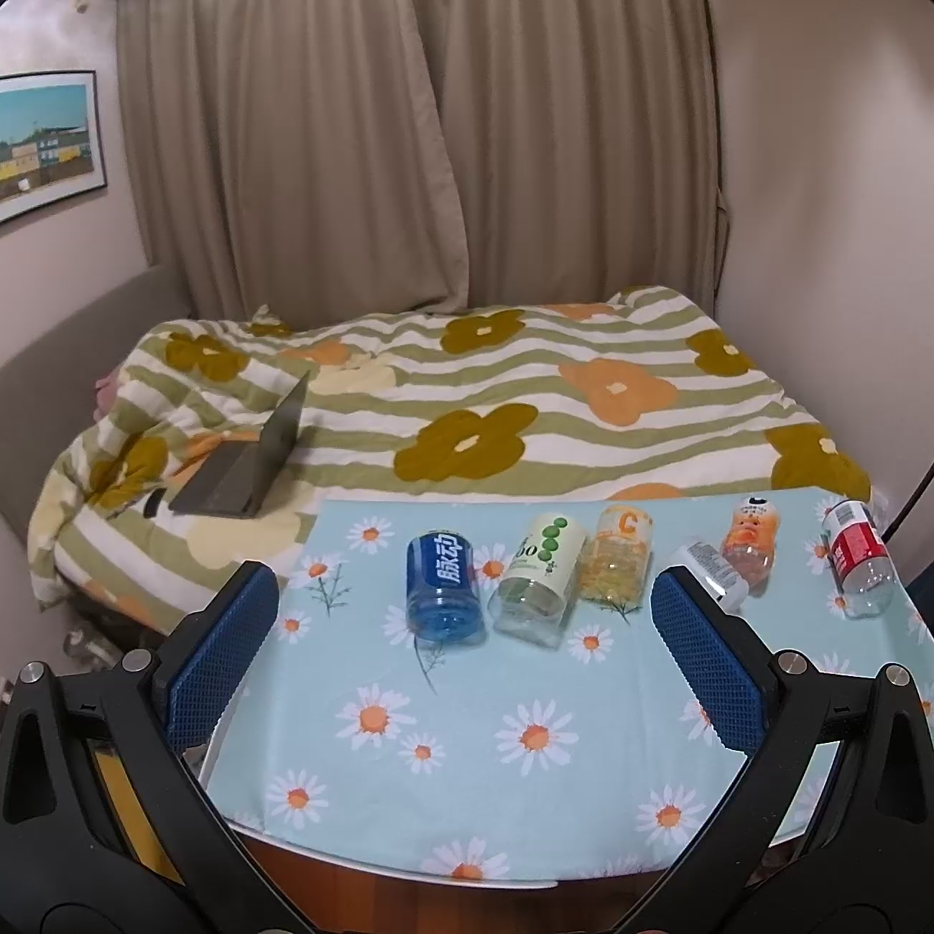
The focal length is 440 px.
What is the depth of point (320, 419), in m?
1.044
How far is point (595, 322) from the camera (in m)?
1.365
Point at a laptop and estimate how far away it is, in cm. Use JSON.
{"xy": [237, 475], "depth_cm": 88.5}
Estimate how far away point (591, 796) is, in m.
0.242
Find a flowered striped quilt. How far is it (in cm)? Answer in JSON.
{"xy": [628, 396], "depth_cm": 100.4}
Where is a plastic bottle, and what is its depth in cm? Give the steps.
Pixel: (528, 604)
Opposite edges: (508, 566), (573, 586)
Apparent size = sqrt((573 - 508)**2 + (586 - 566)**2) = 68 px
Actual size ~ 5.9 cm
Depth = focal length * actual size / apparent size = 440 * 5.9 / 68 = 38.2 cm
